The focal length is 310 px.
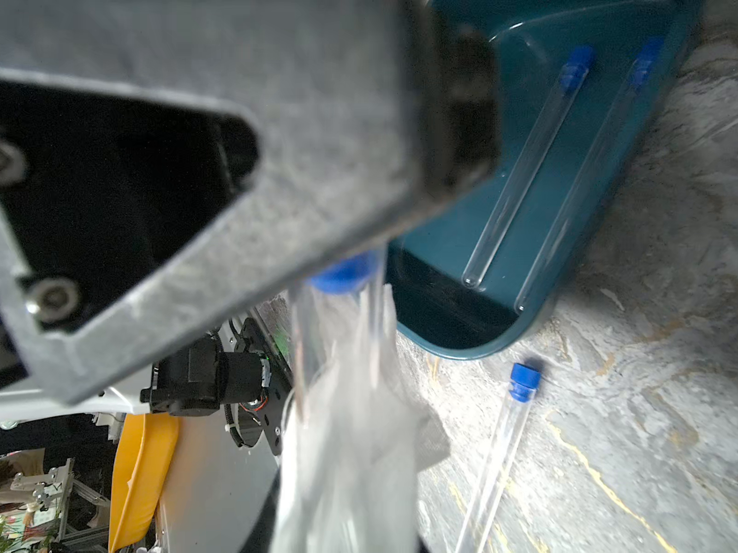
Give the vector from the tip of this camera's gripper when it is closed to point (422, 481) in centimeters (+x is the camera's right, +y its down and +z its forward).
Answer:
(5.0, 10.3, 15.7)

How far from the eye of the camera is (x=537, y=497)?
20.0cm

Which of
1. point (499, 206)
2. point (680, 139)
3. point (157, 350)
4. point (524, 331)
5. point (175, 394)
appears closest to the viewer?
point (157, 350)

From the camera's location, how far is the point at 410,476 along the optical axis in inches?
2.99

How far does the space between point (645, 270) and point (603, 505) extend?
120mm

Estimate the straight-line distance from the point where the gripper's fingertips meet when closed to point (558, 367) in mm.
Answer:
164

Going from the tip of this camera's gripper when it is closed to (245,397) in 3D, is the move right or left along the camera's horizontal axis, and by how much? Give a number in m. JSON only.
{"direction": "left", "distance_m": 0.156}

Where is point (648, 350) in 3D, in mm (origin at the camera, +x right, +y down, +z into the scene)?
(145, 36, 178)

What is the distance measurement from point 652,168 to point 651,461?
0.144 m

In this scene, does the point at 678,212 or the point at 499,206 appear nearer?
the point at 678,212

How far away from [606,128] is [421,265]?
0.146 meters

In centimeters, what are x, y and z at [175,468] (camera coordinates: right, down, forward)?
(-42.1, 38.8, 63.7)

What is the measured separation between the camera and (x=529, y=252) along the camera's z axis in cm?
22.1

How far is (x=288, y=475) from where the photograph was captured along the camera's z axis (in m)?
0.073

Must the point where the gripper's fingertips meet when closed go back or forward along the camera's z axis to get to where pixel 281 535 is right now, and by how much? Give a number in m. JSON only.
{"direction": "back", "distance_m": 0.034}

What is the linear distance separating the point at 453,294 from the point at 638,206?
0.388ft

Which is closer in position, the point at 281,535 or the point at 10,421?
the point at 281,535

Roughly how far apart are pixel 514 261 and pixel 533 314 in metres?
0.079

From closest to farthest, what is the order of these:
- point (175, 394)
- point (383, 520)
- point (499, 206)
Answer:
point (383, 520)
point (499, 206)
point (175, 394)

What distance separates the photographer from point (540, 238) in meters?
0.218

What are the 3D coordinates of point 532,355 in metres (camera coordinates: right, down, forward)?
(0.105, 0.048, 0.214)

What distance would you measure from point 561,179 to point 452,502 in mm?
223

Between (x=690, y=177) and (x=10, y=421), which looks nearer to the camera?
(x=690, y=177)

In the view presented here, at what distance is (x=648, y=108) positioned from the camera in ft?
0.467

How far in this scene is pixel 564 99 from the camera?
21.9 centimetres

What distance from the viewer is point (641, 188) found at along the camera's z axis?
190 mm

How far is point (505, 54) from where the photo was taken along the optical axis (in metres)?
0.255
